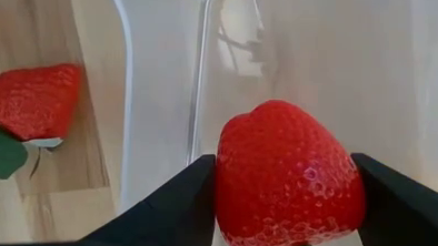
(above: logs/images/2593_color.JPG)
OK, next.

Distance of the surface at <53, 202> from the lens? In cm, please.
Relative to the camera, the surface at <53, 202> sits at a depth of 17.6 centimeters.
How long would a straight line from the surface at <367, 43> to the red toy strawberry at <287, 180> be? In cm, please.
A straight line from the surface at <367, 43> to the red toy strawberry at <287, 180> would be 8.1 centimeters long.
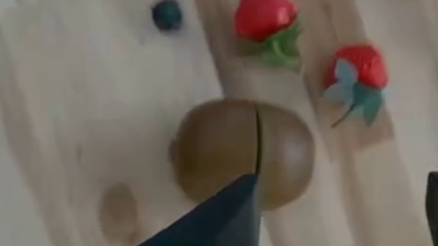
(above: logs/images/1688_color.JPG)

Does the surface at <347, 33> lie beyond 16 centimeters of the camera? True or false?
True.
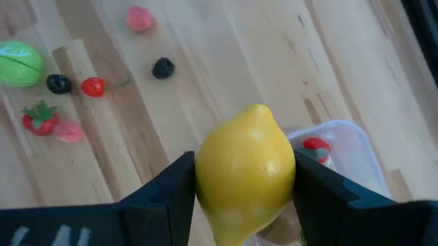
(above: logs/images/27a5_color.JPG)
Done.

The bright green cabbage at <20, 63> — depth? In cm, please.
From the viewpoint of this photo, the bright green cabbage at <20, 63> is 24.9 centimeters away.
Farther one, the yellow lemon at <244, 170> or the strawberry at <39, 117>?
Checking the yellow lemon at <244, 170> against the strawberry at <39, 117>, the farther from the camera turns out to be the strawberry.
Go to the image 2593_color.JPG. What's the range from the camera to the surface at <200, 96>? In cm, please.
Judging by eye, the surface at <200, 96> is 15.2 centimeters from the camera.
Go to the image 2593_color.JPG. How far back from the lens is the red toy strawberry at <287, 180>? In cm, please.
The distance between the lens and the red toy strawberry at <287, 180> is 8.6 centimeters.
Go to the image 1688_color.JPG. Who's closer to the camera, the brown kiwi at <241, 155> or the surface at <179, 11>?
When the brown kiwi at <241, 155> and the surface at <179, 11> are compared by distance to the camera, the closer is the brown kiwi at <241, 155>.
